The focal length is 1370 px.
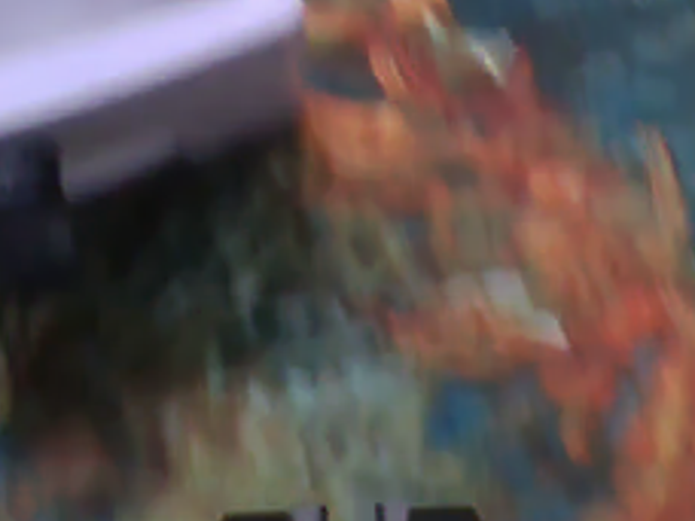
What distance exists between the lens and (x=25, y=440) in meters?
0.412

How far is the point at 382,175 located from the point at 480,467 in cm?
9.4

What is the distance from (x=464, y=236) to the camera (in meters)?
0.427

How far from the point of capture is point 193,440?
0.413 m

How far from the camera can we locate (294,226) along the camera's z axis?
0.427 m

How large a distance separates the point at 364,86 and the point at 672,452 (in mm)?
146

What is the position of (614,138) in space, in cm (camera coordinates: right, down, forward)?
(8.5, -3.9, 43.4)

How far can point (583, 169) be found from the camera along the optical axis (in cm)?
43.2

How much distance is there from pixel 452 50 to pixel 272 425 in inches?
5.19

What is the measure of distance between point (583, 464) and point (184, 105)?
6.21 inches

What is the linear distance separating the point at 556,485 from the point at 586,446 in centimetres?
1.5

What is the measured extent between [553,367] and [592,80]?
3.68 inches

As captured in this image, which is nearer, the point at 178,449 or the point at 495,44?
the point at 178,449

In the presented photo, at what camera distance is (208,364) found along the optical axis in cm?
41.8

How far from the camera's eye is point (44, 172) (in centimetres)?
35.3

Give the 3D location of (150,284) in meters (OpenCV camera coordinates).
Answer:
(-0.060, 0.007, 0.423)

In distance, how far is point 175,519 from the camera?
0.408 metres

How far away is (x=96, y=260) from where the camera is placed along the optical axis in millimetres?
424

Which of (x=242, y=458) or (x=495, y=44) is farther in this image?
(x=495, y=44)

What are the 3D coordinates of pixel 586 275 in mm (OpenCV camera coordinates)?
(74, 5, 424)
